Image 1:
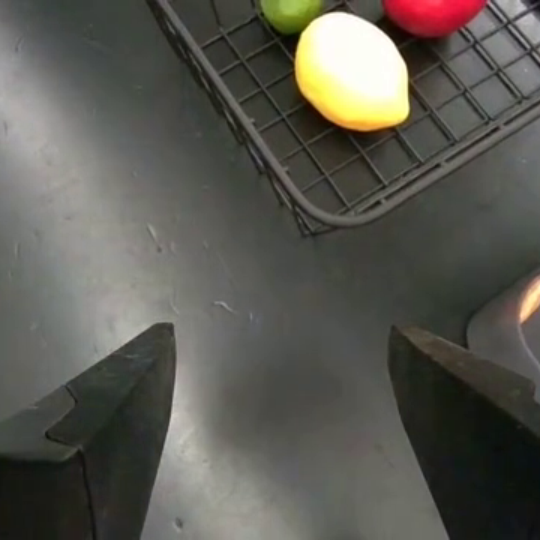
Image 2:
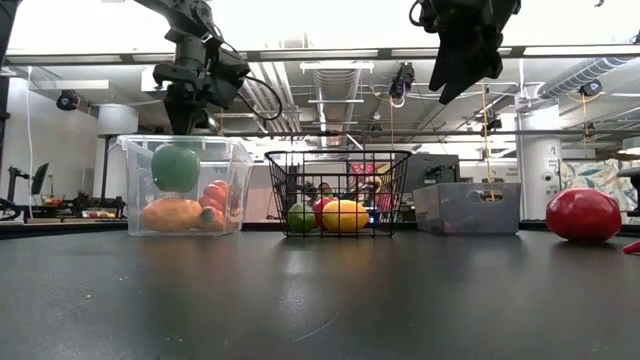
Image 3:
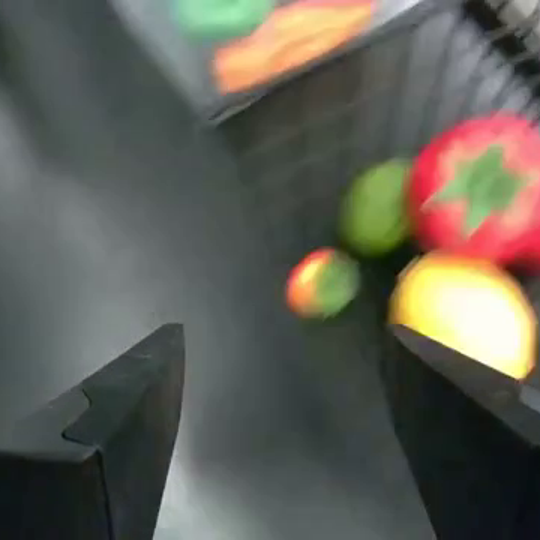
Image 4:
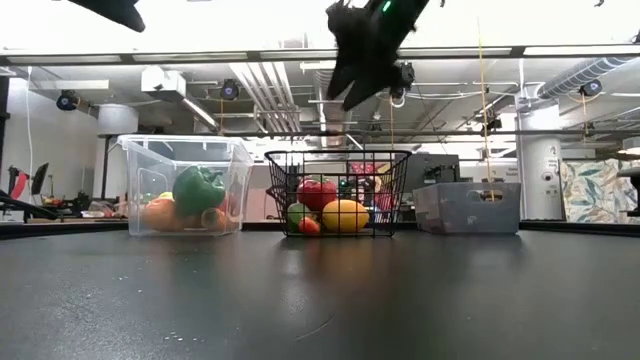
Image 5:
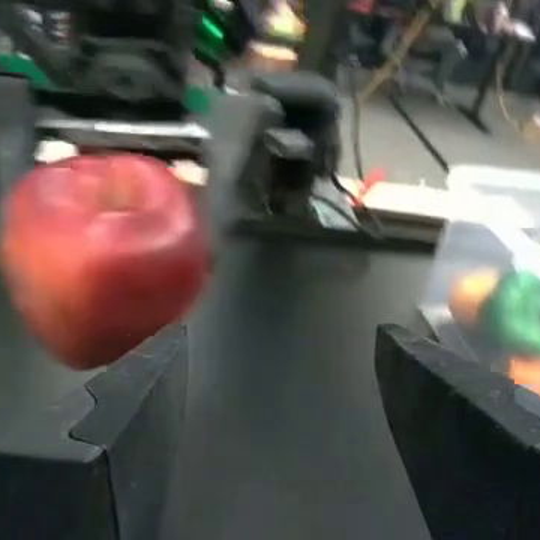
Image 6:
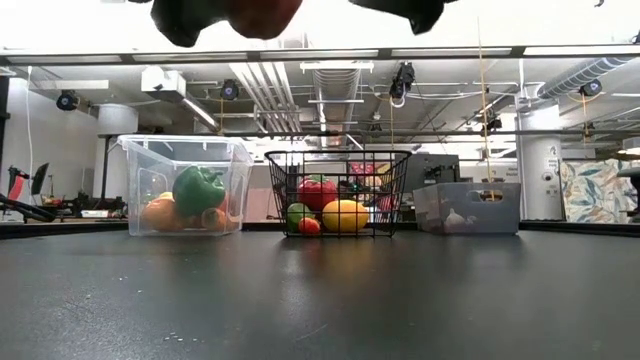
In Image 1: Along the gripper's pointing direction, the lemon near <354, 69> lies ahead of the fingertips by 8.1 inches.
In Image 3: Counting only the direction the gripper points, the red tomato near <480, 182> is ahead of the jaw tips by 4.6 inches.
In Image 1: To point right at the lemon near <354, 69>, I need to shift 1.9 inches to the right and 2.5 inches up.
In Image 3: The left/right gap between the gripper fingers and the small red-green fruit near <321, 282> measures 1.2 inches to the right.
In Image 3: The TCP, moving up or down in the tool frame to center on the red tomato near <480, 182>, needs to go 0.6 inches up.
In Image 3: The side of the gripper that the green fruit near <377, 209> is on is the right.
